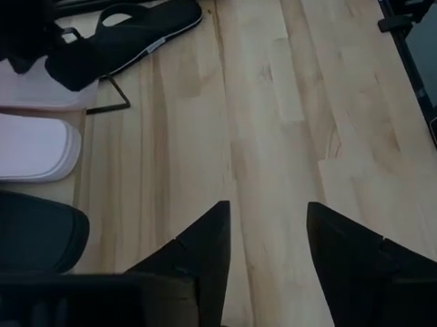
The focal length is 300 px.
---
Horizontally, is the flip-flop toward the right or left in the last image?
Left.
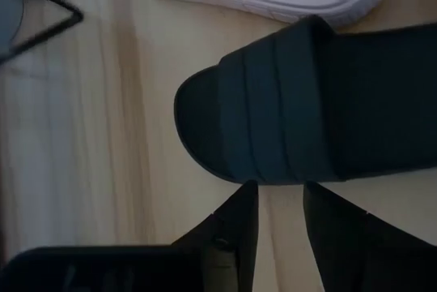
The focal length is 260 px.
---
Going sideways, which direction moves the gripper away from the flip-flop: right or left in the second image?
Left.
